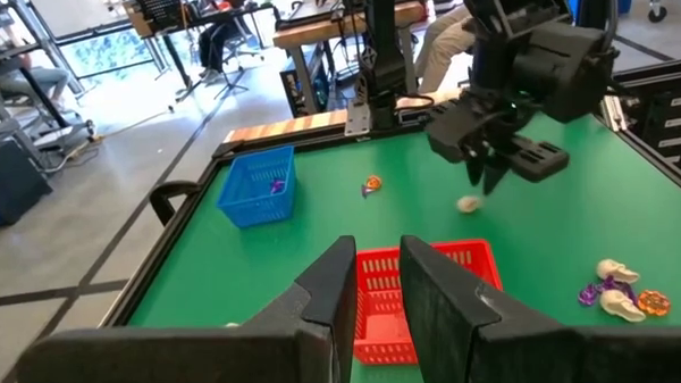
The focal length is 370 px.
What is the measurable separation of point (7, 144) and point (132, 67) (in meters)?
2.08

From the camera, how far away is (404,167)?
2.062 ft

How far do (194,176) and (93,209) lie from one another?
0.74 m

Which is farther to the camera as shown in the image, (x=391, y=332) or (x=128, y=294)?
(x=128, y=294)

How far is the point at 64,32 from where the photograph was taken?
13.358 ft

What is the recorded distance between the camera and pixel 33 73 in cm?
352.8

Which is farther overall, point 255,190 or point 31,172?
point 31,172

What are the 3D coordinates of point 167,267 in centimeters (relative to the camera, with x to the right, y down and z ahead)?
(-26.3, 11.6, 55.9)

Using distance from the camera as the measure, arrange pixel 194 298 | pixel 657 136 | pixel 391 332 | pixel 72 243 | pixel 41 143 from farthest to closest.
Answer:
pixel 41 143, pixel 72 243, pixel 657 136, pixel 194 298, pixel 391 332

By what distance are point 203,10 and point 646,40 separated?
3.78 m

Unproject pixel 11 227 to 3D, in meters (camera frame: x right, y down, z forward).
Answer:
(-2.379, 0.263, 2.648)

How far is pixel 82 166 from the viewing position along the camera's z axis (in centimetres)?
331.7

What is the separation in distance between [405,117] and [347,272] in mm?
691

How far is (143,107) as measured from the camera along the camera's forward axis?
13.731 ft

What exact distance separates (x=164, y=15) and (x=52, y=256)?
98.00 inches

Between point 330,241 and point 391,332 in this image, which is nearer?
point 391,332

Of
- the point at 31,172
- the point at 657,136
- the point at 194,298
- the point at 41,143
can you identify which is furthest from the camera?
the point at 41,143

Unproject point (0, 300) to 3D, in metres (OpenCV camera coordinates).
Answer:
(-1.829, 0.586, 1.973)

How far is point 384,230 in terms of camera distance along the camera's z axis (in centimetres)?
51.7

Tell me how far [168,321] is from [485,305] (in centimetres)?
49.7

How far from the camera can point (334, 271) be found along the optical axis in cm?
8.1

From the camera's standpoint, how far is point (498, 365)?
0.05m

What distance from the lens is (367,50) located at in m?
0.64
